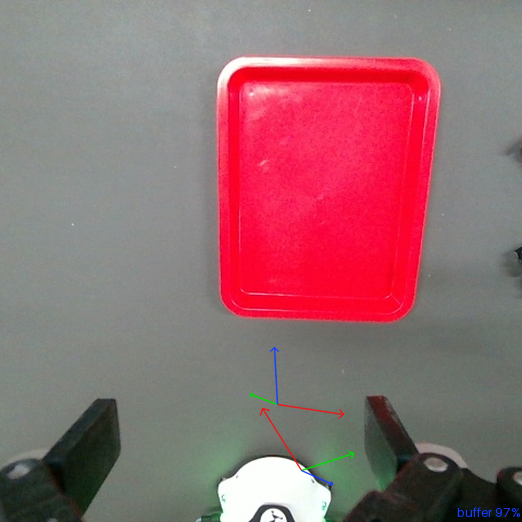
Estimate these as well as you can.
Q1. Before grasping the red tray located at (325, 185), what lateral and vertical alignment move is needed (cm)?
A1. Shift it 8.3 cm right and 13.3 cm up.

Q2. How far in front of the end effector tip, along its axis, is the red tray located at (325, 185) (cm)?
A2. Still 40.6 cm.

